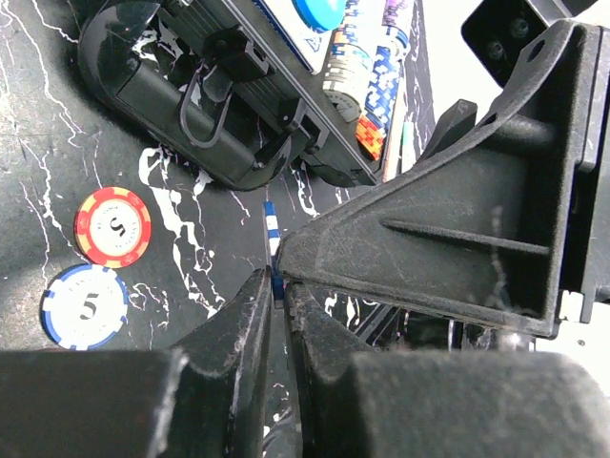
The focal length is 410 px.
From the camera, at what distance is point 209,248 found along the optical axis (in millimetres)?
252

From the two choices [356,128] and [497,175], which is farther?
[356,128]

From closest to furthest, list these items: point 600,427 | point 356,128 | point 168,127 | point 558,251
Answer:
point 600,427, point 558,251, point 168,127, point 356,128

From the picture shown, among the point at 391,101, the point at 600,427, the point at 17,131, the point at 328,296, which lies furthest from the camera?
the point at 328,296

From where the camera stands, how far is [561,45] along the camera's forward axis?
13.5cm

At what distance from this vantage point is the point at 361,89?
0.28 meters

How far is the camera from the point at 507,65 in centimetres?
20.3

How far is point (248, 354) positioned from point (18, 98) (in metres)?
0.15

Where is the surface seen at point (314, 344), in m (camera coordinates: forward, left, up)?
(0.083, -0.002, -0.023)

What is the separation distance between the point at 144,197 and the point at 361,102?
153mm

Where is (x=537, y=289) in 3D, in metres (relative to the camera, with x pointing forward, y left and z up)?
(0.125, -0.069, -0.018)

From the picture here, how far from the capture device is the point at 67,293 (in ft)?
0.58

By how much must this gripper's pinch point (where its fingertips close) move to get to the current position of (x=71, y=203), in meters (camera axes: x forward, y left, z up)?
(0.033, 0.096, 0.031)

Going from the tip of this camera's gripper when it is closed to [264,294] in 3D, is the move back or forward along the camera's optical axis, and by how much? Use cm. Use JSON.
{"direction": "back", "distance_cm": 2.2}

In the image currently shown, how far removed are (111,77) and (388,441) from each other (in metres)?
0.20

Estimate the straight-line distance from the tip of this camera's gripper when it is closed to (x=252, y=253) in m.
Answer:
0.14

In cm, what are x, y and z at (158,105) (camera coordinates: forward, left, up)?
(19.8, 7.2, 6.1)

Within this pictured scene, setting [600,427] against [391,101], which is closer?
[600,427]

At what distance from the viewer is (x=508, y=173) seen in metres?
0.14

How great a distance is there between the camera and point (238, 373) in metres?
0.07

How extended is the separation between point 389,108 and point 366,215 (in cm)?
22.1

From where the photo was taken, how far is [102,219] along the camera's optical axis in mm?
192

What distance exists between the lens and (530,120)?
0.14 meters

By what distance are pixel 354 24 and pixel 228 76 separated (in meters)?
0.11

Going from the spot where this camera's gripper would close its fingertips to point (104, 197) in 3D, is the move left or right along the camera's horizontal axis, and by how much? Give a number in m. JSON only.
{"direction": "left", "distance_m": 0.086}

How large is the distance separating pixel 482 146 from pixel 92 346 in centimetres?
18.5

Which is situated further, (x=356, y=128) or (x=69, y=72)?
(x=356, y=128)
